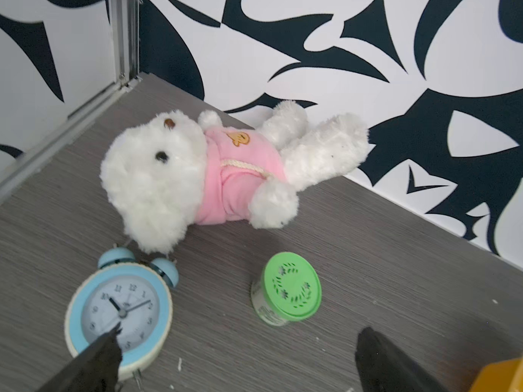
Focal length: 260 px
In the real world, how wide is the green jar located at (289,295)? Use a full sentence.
The green jar located at (289,295) has a width of 6.9 cm.

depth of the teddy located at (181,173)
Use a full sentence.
The distance between the camera and the teddy located at (181,173) comes out to 25.1 cm.

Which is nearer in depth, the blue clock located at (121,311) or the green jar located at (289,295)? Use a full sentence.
Of the blue clock located at (121,311) and the green jar located at (289,295), the lower depth value goes to the blue clock.

